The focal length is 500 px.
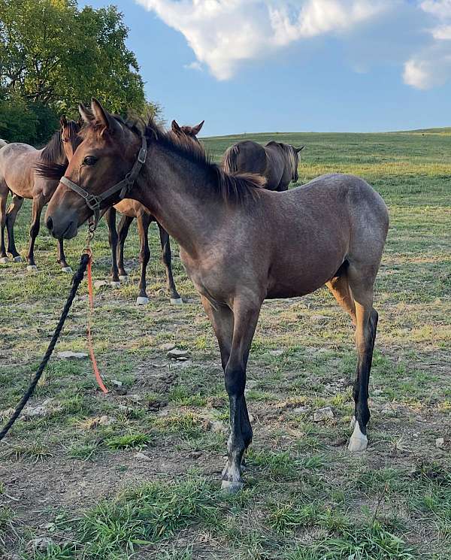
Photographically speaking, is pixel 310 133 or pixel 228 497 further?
pixel 310 133

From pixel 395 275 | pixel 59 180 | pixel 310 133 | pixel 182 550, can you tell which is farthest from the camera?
pixel 310 133

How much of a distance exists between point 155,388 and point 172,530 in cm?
187

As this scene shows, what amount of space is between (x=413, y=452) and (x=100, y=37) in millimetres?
39384

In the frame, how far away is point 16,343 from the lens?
5566mm

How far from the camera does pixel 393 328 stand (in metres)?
5.98

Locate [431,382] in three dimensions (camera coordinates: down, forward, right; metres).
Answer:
(0.94, 4.55, 1.88)

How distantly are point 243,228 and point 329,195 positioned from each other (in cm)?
97

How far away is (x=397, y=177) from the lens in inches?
898

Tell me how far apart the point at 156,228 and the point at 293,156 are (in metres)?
4.31

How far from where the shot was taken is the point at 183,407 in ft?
13.7

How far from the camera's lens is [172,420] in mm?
3887

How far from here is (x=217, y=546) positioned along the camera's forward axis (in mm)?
2598

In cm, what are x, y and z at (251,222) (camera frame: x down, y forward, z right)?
(-37, 322, 17)

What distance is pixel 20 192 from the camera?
31.4 feet

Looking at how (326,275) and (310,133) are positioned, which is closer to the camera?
(326,275)

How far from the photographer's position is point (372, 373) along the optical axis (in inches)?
188

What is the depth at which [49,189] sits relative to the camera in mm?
8758

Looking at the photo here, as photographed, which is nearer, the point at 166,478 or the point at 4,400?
the point at 166,478

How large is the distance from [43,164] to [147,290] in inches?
181

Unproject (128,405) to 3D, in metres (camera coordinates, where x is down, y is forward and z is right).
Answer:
(1.06, 4.19, -0.82)

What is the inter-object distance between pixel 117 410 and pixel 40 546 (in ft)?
5.05

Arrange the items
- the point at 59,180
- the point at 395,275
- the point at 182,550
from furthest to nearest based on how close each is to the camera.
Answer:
the point at 395,275
the point at 59,180
the point at 182,550
